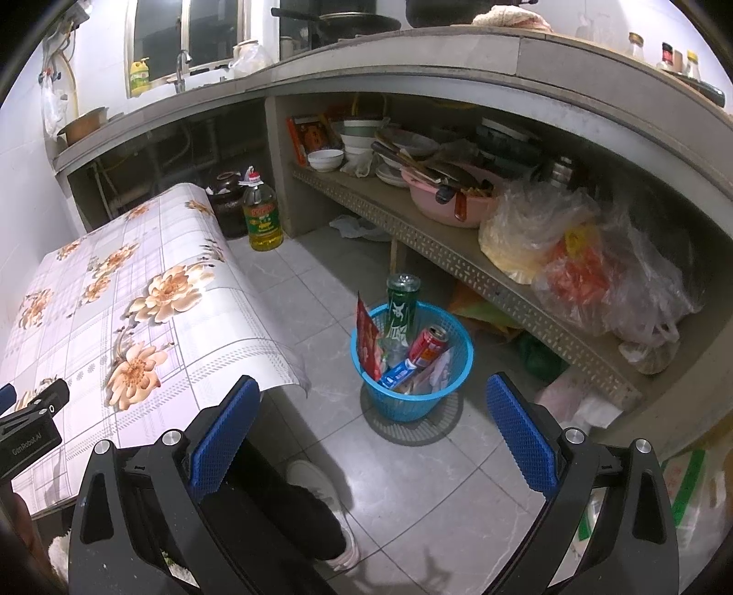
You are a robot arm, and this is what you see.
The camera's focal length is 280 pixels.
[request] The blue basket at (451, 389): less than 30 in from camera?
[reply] Yes
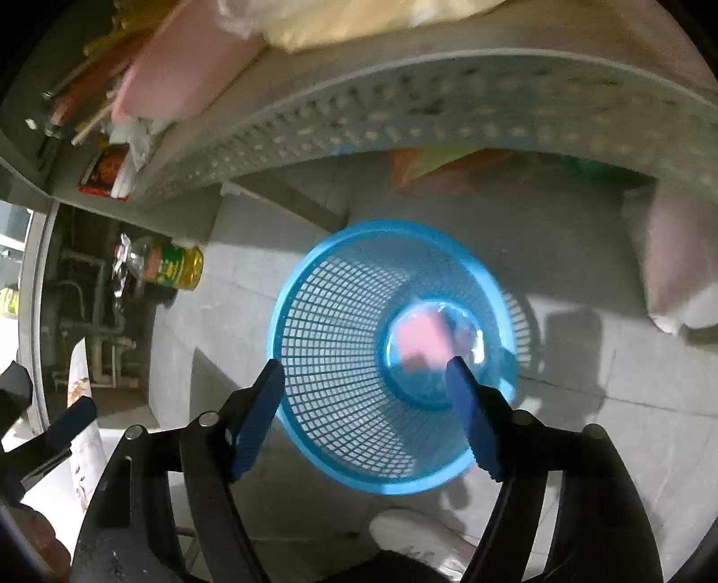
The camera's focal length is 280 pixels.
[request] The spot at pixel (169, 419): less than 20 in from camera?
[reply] No
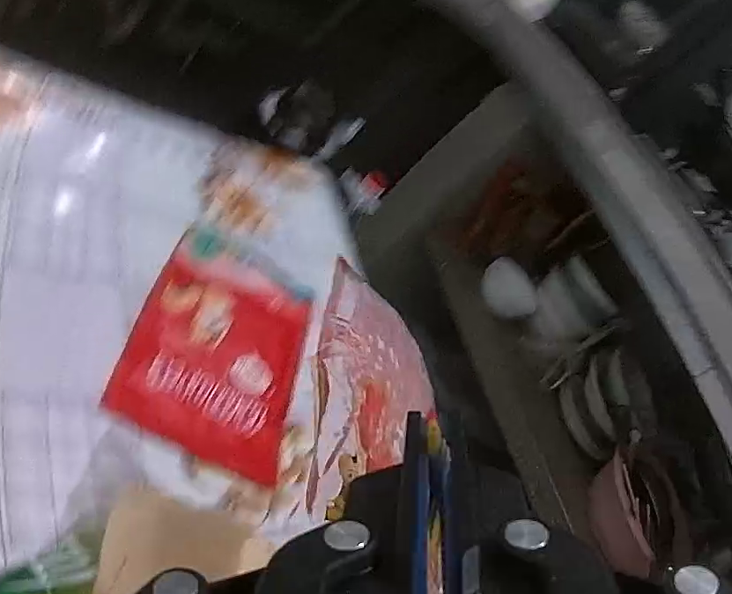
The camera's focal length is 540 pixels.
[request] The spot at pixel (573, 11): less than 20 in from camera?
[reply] No
